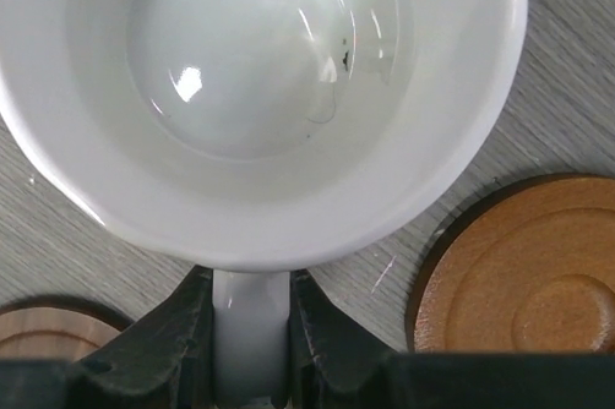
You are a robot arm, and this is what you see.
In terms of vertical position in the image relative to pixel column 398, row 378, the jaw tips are further up.
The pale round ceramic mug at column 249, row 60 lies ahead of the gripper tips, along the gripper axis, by 6.5 cm.
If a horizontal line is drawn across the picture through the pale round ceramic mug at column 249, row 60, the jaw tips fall below it.
